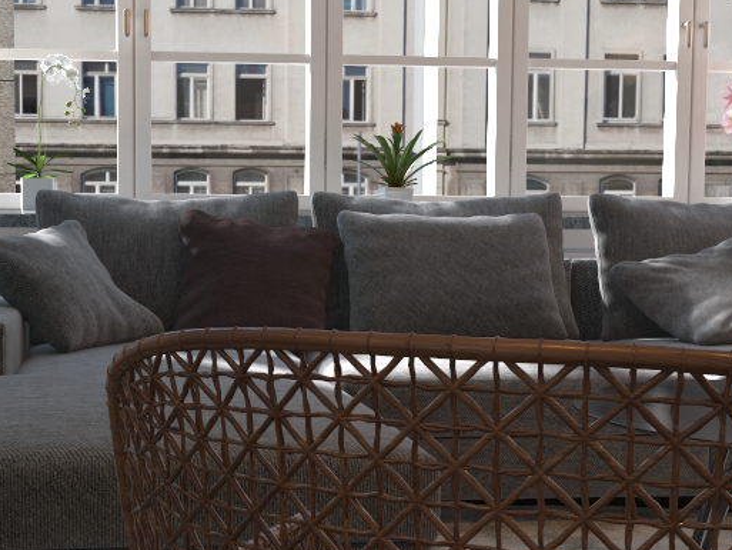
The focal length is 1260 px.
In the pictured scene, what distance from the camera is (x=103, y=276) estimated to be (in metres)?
3.57

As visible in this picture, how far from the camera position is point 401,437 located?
87 cm

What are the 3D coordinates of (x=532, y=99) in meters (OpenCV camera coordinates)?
(6.95, -7.35, 54.25)

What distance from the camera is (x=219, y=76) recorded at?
194 feet

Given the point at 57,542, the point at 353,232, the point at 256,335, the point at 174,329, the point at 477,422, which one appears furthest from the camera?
the point at 353,232

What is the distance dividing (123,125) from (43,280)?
122 cm

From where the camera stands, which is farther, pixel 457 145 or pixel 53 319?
pixel 457 145

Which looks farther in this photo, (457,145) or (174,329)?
(457,145)

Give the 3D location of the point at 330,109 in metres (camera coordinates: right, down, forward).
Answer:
(-0.13, -0.60, 4.58)

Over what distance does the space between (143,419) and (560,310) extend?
3.11 meters

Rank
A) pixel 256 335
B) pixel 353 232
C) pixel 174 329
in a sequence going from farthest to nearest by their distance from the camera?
1. pixel 353 232
2. pixel 174 329
3. pixel 256 335

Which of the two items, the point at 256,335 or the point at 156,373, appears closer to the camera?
the point at 256,335

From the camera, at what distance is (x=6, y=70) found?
58831 millimetres

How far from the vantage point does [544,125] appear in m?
54.1

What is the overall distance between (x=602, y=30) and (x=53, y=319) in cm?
5222

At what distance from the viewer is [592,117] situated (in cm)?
5363

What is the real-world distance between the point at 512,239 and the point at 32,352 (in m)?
1.49

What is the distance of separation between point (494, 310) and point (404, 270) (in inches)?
11.5

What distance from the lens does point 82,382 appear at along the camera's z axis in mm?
2677

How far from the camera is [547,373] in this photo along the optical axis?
323 cm

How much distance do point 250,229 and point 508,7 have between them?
1.49 metres

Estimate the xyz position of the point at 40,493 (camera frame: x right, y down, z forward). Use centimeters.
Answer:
(-52, 35, 197)

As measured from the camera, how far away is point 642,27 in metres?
53.0
